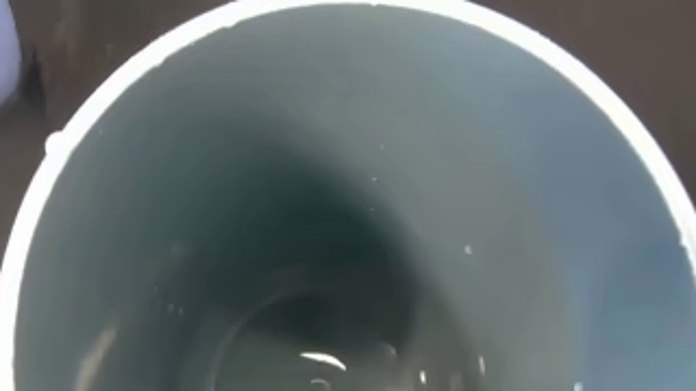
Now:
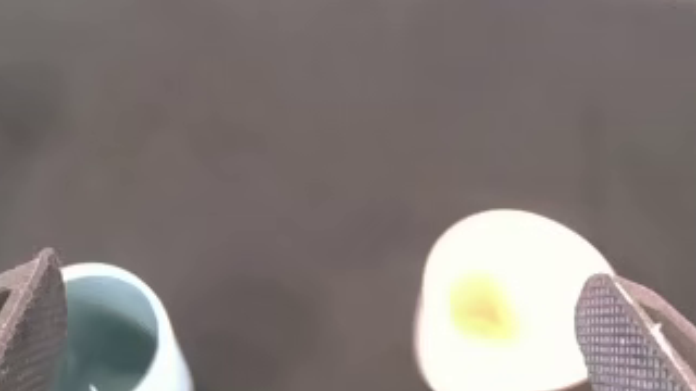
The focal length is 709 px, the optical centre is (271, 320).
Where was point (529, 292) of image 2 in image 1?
out of view
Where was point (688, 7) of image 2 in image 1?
out of view
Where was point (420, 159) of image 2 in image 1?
out of view
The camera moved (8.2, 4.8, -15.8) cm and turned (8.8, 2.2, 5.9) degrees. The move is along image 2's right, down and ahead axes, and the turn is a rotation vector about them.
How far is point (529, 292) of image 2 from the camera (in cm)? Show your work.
Match in image 1: out of view, so can't triangulate
Estimated depth ≈ 35.2 cm
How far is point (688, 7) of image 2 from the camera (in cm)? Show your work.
Match in image 1: out of view, so can't triangulate
Estimated depth ≈ 49.1 cm
